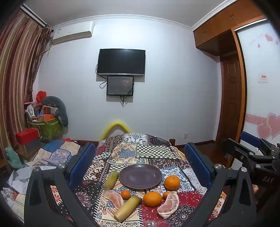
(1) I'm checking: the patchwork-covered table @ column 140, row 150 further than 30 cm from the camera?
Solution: yes
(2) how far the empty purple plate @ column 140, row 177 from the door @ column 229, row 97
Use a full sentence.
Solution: The empty purple plate @ column 140, row 177 and the door @ column 229, row 97 are 220.9 cm apart.
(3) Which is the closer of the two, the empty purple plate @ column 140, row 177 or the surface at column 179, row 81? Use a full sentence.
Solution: Looking at the empty purple plate @ column 140, row 177 and the surface at column 179, row 81, the camera sits closer to the empty purple plate @ column 140, row 177.
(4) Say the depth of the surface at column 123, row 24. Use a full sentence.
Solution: The z-distance from the camera to the surface at column 123, row 24 is 140.8 cm.
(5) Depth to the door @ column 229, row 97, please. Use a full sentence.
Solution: From the viewpoint of this photo, the door @ column 229, row 97 is 159.8 cm away.
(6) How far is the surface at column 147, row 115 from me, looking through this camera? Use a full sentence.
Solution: The surface at column 147, row 115 sits 171.4 cm from the camera.
